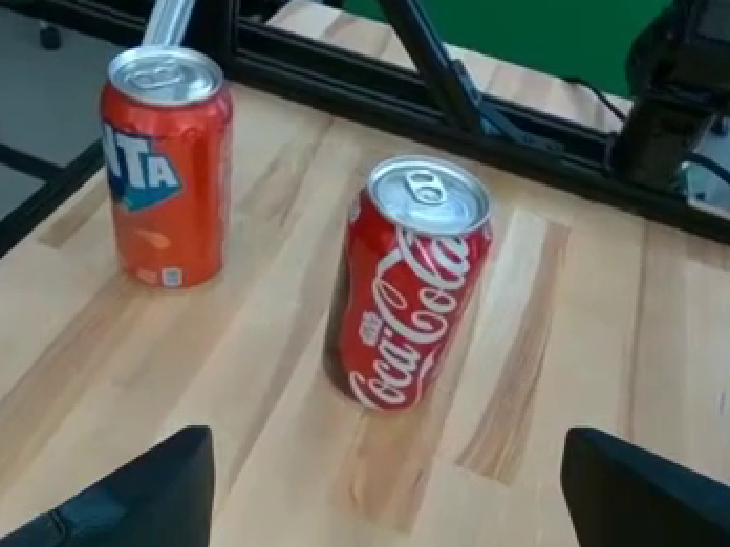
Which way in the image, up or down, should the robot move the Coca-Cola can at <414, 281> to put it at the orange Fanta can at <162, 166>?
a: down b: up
b
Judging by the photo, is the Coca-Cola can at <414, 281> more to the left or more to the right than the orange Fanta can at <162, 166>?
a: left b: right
b
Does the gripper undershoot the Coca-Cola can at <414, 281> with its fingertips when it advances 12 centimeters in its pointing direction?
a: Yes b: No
a
